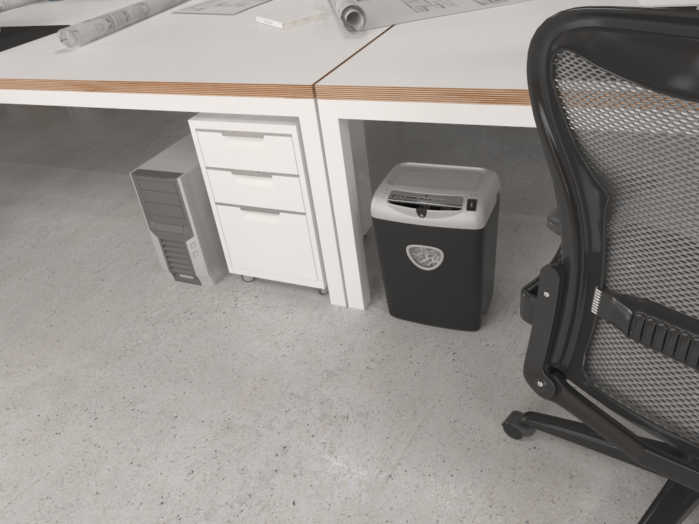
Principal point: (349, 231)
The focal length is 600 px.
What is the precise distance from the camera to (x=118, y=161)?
11.2 feet

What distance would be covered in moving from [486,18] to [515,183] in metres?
0.82

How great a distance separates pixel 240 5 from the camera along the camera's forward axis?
2.79 meters

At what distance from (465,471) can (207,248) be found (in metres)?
1.19

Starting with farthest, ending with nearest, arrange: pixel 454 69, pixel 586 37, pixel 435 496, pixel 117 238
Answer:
1. pixel 117 238
2. pixel 454 69
3. pixel 435 496
4. pixel 586 37

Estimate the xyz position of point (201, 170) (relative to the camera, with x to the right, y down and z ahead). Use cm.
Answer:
(-51, -21, 210)

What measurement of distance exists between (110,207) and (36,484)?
62.5 inches

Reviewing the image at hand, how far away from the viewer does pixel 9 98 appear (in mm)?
2179

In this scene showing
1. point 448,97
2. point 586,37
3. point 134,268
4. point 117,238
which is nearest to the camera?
point 586,37

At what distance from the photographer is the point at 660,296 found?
89 cm

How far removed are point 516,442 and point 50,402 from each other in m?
1.35

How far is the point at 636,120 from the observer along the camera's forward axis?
2.59ft

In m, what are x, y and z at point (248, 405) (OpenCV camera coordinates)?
(-0.28, 0.49, 1.71)

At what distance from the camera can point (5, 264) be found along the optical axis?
8.41 ft

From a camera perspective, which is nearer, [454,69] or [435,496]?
[435,496]

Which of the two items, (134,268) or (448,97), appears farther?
(134,268)

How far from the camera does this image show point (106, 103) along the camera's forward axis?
6.54 feet

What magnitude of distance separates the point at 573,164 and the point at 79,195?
275cm

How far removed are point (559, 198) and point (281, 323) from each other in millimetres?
1227

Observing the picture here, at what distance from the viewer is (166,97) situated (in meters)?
1.87

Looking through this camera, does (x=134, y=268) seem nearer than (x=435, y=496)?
No

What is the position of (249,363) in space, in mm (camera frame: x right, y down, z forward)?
(-307, 406, 1859)

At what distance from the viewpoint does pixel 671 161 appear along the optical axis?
0.78 metres
